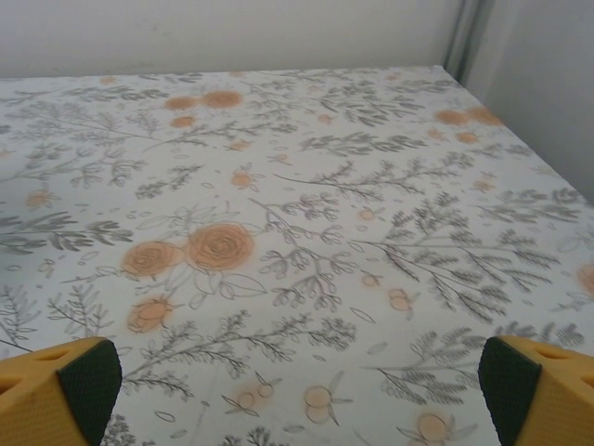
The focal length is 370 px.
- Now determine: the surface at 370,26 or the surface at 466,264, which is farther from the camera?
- The surface at 370,26
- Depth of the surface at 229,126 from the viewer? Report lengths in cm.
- Roughly 32.6 centimeters
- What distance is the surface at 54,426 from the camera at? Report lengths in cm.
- Roughly 7.1 centimeters
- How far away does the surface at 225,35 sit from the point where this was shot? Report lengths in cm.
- Roughly 45.3 centimeters
